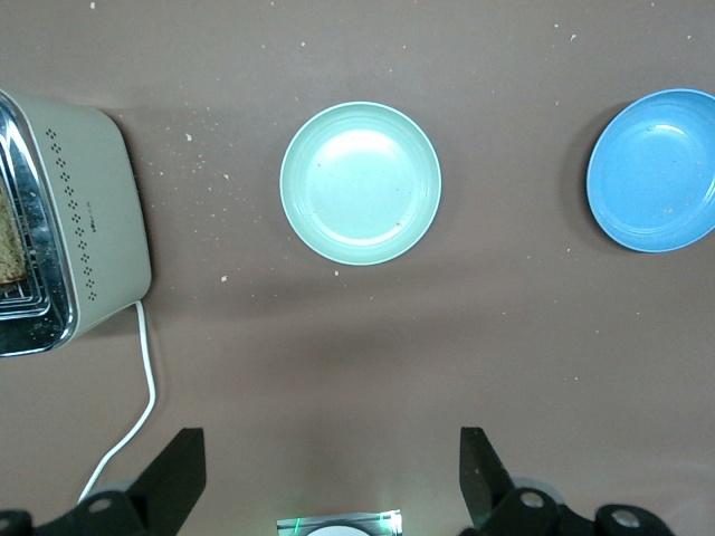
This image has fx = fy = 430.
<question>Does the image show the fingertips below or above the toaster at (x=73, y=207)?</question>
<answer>In the image, the fingertips are below the toaster at (x=73, y=207).</answer>
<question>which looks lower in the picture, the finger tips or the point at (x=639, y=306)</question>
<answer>In the picture, the finger tips appear lower than the point at (x=639, y=306).</answer>
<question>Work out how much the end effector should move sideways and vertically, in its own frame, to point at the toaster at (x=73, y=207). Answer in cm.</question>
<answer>Shift 26.6 cm left and 10.3 cm up.</answer>
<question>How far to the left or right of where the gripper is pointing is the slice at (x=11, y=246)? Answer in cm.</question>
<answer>I'd say 30.7 cm left.</answer>
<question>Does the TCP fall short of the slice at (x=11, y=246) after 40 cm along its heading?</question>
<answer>Nope</answer>
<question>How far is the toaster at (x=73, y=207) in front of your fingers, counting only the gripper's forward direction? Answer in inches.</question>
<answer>Still 10.1 in.</answer>
